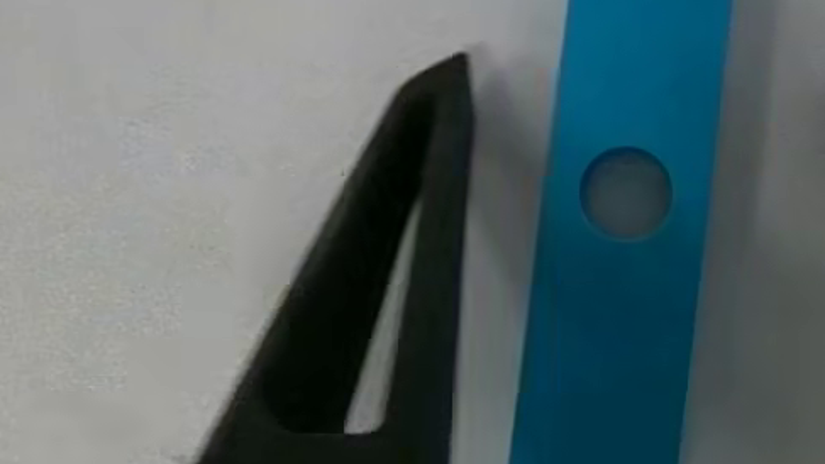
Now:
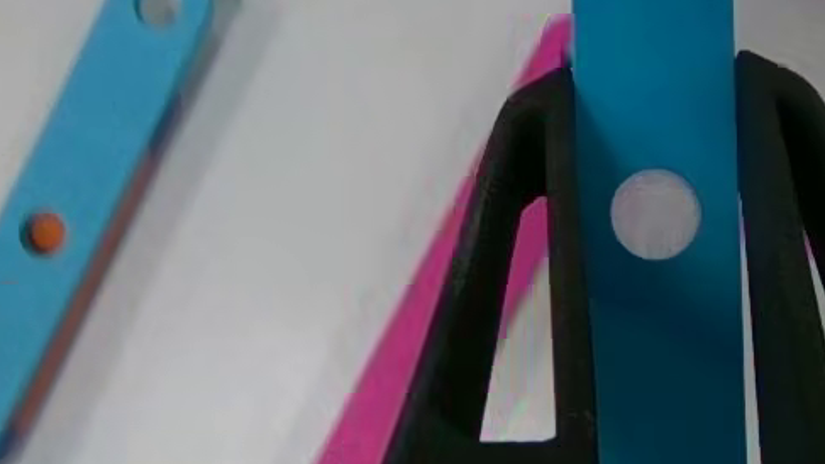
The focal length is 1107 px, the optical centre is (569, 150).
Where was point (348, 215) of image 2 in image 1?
out of view
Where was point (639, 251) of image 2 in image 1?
moved
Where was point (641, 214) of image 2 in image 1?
moved
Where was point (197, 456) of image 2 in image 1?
out of view
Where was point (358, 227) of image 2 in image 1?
out of view
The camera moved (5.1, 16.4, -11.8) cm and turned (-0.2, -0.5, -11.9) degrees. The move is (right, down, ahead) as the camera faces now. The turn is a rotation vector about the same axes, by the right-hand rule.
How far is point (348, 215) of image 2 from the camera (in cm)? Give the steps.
In image 1: out of view, so can't triangulate
Estimated depth ≈ 22.2 cm
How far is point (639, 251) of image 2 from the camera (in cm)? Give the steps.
In image 1: it moved, so can't triangulate
Estimated depth ≈ 12.5 cm
